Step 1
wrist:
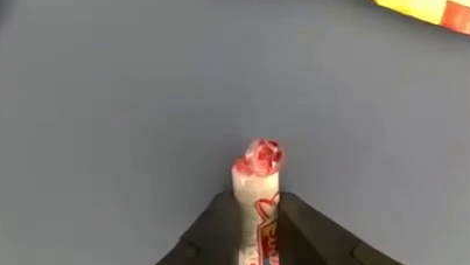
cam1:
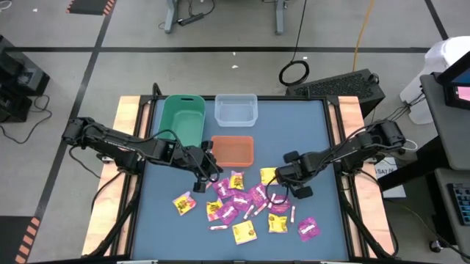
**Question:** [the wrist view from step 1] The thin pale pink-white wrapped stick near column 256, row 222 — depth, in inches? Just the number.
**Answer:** 3.9

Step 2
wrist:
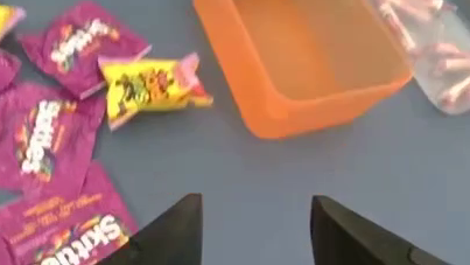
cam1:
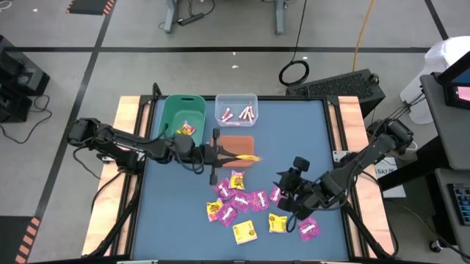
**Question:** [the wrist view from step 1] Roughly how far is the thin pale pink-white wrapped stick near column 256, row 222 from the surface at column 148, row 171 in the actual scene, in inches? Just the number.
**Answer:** 1.3

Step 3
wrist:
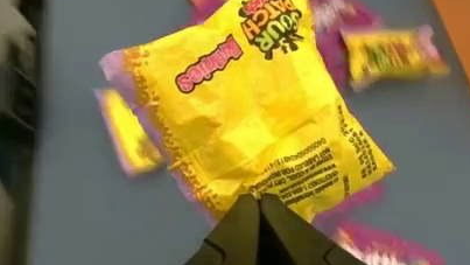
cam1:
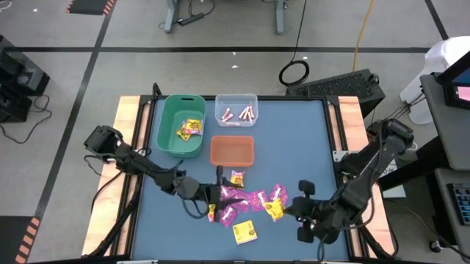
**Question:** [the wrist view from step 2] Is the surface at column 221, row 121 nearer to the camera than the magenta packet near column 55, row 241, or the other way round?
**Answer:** magenta packet near column 55, row 241

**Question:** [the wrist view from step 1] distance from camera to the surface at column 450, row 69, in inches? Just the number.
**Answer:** 4.2

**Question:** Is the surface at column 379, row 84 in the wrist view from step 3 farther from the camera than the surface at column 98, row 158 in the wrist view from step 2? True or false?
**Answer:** True.

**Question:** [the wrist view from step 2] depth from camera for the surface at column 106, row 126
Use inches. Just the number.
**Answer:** 10.8

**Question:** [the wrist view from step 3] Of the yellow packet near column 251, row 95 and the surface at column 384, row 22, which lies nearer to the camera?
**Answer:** yellow packet near column 251, row 95

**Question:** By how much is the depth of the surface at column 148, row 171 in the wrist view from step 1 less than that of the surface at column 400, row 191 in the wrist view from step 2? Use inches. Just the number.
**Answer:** 8.4

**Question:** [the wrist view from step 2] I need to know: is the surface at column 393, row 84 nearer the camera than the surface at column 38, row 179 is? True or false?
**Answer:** False.

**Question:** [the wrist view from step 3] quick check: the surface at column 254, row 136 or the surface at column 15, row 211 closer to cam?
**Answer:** surface at column 254, row 136

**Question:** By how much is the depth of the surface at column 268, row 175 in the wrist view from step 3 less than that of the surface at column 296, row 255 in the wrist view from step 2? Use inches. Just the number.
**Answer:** 6.2

